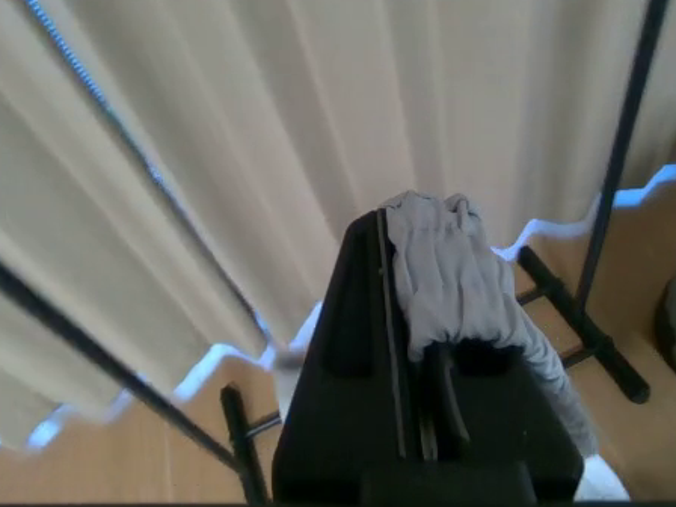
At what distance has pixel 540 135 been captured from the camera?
0.937m

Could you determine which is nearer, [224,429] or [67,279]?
[67,279]

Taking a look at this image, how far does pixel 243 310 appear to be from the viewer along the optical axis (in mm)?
1047

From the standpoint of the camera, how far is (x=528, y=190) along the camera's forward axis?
1.049 meters

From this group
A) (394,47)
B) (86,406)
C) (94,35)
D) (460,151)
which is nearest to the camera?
(94,35)

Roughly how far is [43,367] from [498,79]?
1.027m

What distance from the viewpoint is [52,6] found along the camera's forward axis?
55.9 cm

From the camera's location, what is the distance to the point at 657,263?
1.067 meters

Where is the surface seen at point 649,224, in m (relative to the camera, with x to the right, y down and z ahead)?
(0.744, -0.070, 1.136)

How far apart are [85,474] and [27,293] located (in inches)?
31.25

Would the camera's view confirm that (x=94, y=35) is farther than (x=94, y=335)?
No

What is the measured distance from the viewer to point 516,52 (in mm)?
780

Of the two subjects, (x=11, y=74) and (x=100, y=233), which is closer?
(x=11, y=74)

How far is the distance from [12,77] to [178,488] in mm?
818

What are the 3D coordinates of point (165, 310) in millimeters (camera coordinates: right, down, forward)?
(-355, 116, 1036)

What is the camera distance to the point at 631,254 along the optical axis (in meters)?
1.097

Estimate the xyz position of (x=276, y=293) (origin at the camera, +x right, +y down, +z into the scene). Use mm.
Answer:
(-128, 84, 1061)

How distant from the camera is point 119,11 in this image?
60.6 centimetres

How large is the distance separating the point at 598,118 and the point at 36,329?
3.791ft

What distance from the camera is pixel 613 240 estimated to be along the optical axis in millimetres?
1137

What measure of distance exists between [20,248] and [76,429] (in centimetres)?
59.7

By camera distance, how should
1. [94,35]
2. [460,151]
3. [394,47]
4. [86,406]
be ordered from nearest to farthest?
[94,35], [394,47], [460,151], [86,406]

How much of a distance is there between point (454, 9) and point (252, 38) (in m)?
0.307
